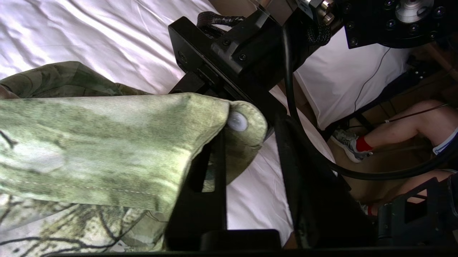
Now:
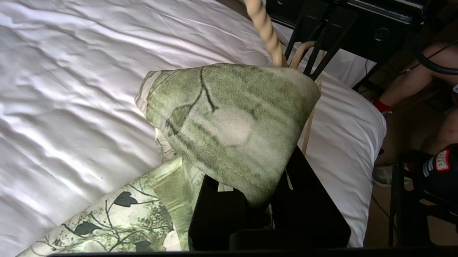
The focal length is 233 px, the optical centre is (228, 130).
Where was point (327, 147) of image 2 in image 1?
[254, 182]
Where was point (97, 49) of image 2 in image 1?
[57, 27]
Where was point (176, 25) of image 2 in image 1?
[152, 21]
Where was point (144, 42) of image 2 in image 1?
[110, 31]
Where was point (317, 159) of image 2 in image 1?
[239, 192]
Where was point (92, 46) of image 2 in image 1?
[51, 23]
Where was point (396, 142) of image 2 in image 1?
[369, 183]
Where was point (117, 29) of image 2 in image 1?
[86, 11]
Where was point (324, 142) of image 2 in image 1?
[253, 177]
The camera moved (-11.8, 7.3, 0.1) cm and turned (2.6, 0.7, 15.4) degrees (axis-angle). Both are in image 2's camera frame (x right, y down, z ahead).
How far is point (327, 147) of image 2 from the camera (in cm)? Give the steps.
In image 1: (254, 182)
Lens distortion: small
Without the rotation = (254, 182) rotated by (-2.6, -0.7, -15.4) degrees = (266, 184)
Parallax in x = 266 - 327 = -61 px
Pixels from centre = 266 - 228 = 38 px
Depth = (focal length · move right - pixels from centre · move ahead) / parallax = (233 · (-11.8) - 38 · 0.1) / (-61) = (-2749.4 - 3.8) / (-61) = -2753.2 / (-61) = 45.1 cm
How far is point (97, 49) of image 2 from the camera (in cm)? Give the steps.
In image 1: (57, 27)
Lens distortion: small
Without the rotation = (57, 27) rotated by (-2.6, -0.7, -15.4) degrees = (35, 87)
Parallax in x = 35 - 97 = -62 px
Pixels from centre = 35 - 228 = -193 px
Depth = (focal length · move right - pixels from centre · move ahead) / parallax = (233 · (-11.8) - (-193) · 0.1) / (-62) = (-2749.4 - (-19.3)) / (-62) = -2730.1 / (-62) = 44.0 cm
